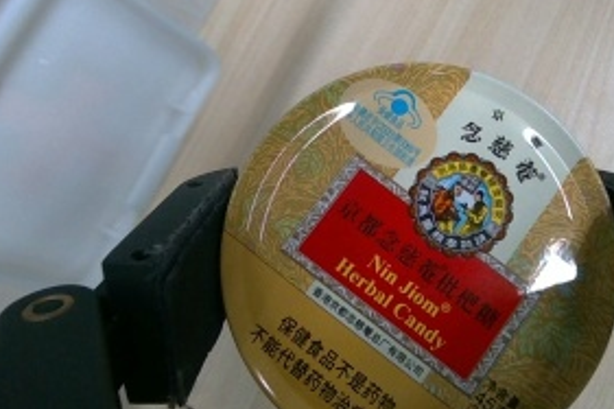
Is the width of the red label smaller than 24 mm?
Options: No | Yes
Yes
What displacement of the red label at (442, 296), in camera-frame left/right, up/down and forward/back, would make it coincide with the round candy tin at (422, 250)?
3 mm left, 8 mm up, 1 mm forward
